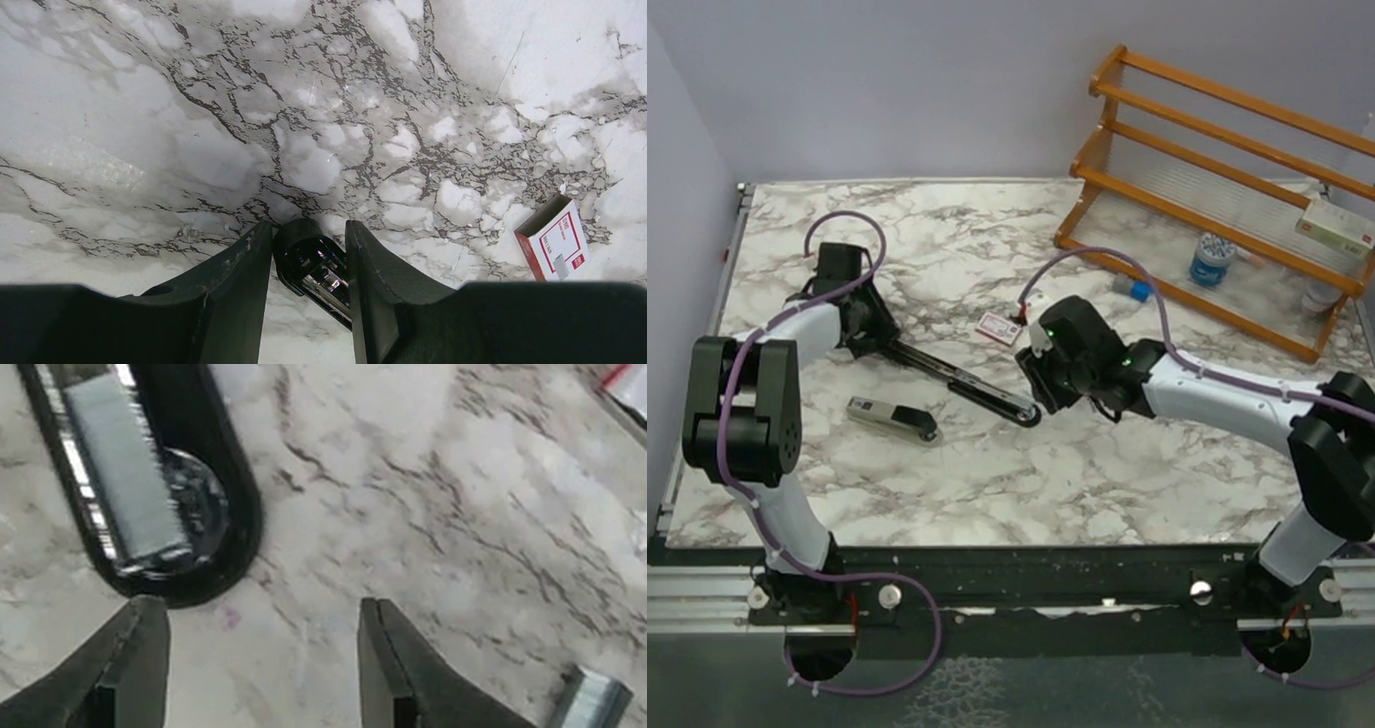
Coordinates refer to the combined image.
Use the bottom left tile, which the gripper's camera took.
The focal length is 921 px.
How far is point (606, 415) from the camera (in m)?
0.210
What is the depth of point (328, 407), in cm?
21.0
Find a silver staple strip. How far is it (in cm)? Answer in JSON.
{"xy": [130, 473], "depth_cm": 18.3}
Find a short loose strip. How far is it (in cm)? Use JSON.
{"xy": [595, 718], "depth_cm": 21.8}
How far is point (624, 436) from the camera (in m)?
0.210
